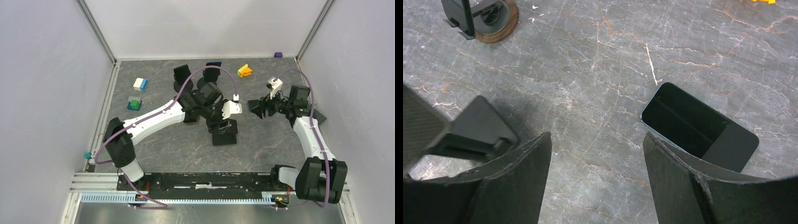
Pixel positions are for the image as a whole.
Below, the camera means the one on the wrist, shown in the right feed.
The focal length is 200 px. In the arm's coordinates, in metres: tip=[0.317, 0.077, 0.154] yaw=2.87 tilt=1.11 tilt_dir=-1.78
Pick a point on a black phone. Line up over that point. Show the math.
Black phone: pixel (699, 126)
Going straight down, the gripper lands at: (610, 145)
Offset right in the picture ≈ 0.120 m
Offset up in the picture ≈ 0.023 m
Picture right, in the arm's axes = (cos(yaw), sin(yaw)) = (cos(2.87), sin(2.87)) = (-0.963, 0.268)
Picture up, in the arm's axes = (-sin(yaw), cos(yaw)) = (-0.268, -0.963)
Move = offset right · picture right + offset up · picture up = 0.120 · (-0.963, 0.268) + 0.023 · (-0.268, -0.963) = (-0.122, 0.010) m
Target = tip + move = (0.317, 0.077) + (-0.122, 0.010) = (0.195, 0.087) m
Distance to move = √((-0.122)² + 0.010²) = 0.122 m
Lined up before the move (within 0.02 m)? 0.122 ≥ 0.02, so no
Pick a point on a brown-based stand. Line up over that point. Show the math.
Brown-based stand: pixel (492, 15)
Going straight down, the gripper lands at: (610, 145)
Offset right in the picture ≈ -0.205 m
Offset up in the picture ≈ 0.223 m
Picture right, in the arm's axes = (cos(yaw), sin(yaw)) = (cos(2.87), sin(2.87)) = (-0.963, 0.268)
Picture up, in the arm's axes = (-sin(yaw), cos(yaw)) = (-0.268, -0.963)
Move = offset right · picture right + offset up · picture up = -0.205 · (-0.963, 0.268) + 0.223 · (-0.268, -0.963) = (0.138, -0.270) m
Target = tip + move = (0.317, 0.077) + (0.138, -0.270) = (0.455, -0.193) m
Distance to move = √(0.138² + (-0.270)²) = 0.303 m
Lined up before the move (within 0.02 m)? 0.303 ≥ 0.02, so no
